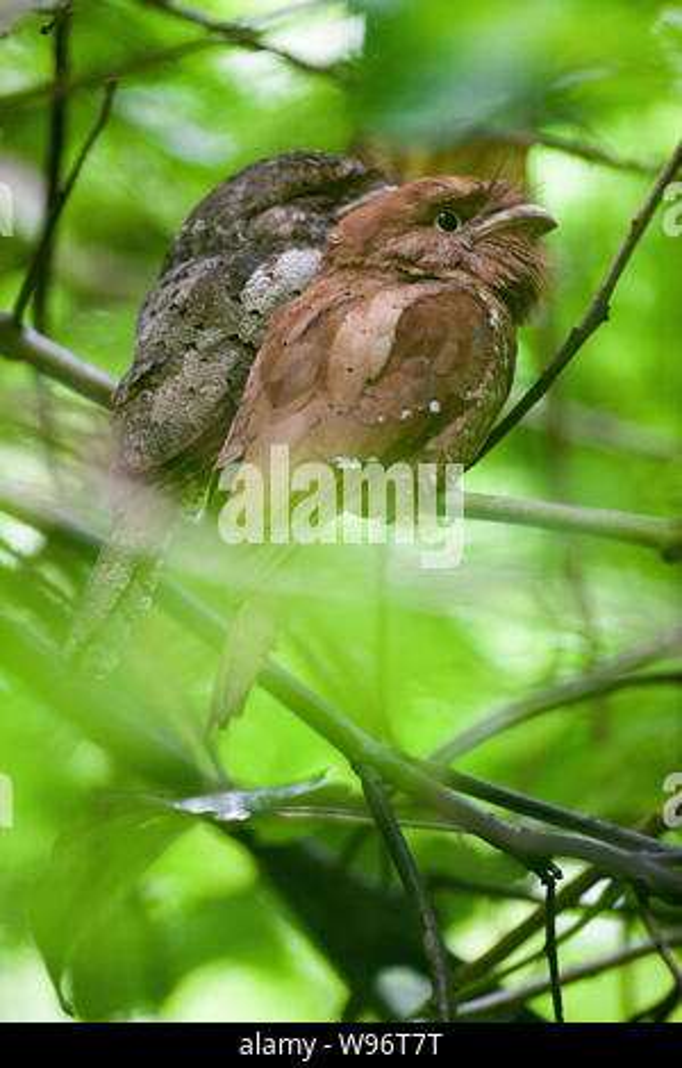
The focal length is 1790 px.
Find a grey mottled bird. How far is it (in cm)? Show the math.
Position in the image: (205, 362)
Edges: (73, 653), (296, 153)
Span in the image = √((296 - 73)² + (653 - 153)²) = 547 px
Physical span ≈ 20.0 cm
Depth = focal length · physical span / span in the image = 1790 · 20.0 / 547 = 65.4 cm
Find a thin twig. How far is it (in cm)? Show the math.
Position in the image: (410, 887)
Edges: (367, 764), (453, 1014)
Span in the image = √((453 - 367)² + (1014 - 764)²) = 264 px
Physical span ≈ 9.7 cm
Depth = focal length · physical span / span in the image = 1790 · 9.7 / 264 = 65.8 cm
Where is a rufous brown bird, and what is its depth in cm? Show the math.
Position in the image: (389, 355)
Edges: (212, 719), (498, 182)
Span in the image = √((498 - 212)² + (719 - 182)²) = 608 px
Physical span ≈ 21.4 cm
Depth = focal length · physical span / span in the image = 1790 · 21.4 / 608 = 63.0 cm
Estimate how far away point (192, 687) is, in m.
0.820
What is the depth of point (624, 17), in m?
0.601
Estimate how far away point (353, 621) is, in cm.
86.0
